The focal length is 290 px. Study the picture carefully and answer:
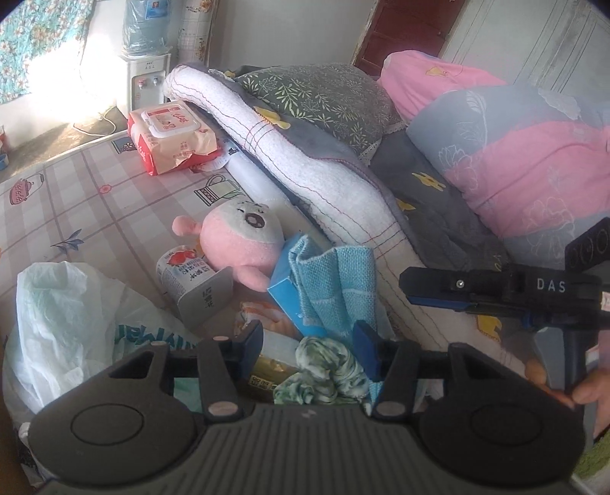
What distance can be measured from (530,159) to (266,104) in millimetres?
457

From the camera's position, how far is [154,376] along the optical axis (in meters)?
0.069

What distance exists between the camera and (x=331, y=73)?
60.3 centimetres

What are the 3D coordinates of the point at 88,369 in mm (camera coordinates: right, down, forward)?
(-129, 65, 121)

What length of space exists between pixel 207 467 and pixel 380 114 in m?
0.725

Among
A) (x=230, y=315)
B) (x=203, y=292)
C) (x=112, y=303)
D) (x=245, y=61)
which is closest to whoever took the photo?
(x=112, y=303)

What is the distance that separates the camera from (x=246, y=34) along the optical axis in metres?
1.484

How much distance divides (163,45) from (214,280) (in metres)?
1.599

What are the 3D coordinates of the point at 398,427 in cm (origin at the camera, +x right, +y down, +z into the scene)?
(2.0, 3.7, 5.3)

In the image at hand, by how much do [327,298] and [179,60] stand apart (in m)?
1.786

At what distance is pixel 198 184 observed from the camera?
38.6 cm

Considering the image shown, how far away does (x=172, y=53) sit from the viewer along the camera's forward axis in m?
1.168

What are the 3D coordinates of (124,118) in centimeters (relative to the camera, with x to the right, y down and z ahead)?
(-105.0, -80.7, 123.3)

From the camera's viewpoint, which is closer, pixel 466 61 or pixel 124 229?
pixel 124 229

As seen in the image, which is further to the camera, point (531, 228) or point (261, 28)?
point (261, 28)

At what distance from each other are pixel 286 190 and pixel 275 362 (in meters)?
0.257

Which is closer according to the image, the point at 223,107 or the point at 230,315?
the point at 230,315

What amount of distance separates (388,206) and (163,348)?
12.55 inches

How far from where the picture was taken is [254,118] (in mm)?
376

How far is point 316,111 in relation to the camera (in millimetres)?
445

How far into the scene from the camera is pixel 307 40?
1852mm

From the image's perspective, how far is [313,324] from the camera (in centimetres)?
20.0

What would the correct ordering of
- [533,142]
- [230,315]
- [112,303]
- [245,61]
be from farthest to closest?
[245,61]
[533,142]
[230,315]
[112,303]
